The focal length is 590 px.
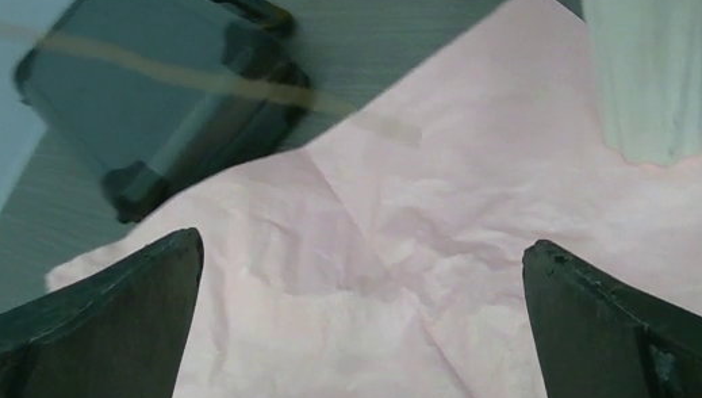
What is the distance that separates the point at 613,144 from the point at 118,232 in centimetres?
50.6

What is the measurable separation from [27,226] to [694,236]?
0.71m

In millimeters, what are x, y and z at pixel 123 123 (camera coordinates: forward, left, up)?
(557, 215, 71)

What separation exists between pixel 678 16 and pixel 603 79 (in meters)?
0.08

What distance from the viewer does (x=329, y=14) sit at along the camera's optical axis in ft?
2.14

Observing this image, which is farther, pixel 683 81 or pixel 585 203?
pixel 585 203

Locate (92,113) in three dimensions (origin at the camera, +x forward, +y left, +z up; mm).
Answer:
(588, 257, 86)

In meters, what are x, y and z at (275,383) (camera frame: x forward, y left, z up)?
(0.472, 0.060, -0.147)

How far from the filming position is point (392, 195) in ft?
1.68

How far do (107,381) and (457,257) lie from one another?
37.5 centimetres

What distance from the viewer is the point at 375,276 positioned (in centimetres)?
47.9

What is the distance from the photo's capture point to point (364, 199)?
52.2 cm

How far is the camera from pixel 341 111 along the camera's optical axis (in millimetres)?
582

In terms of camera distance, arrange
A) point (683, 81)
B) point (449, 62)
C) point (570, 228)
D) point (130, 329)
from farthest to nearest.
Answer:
point (449, 62), point (570, 228), point (683, 81), point (130, 329)

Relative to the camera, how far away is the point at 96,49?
0.64 metres

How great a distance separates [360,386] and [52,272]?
395mm

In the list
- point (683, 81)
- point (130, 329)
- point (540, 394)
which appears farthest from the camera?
point (540, 394)

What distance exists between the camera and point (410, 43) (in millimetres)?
582

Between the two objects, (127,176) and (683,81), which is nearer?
(683,81)

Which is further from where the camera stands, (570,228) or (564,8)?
(564,8)

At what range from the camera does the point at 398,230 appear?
0.49 metres

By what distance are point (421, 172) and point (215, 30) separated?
237 mm

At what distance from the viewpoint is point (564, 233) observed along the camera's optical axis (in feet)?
1.42
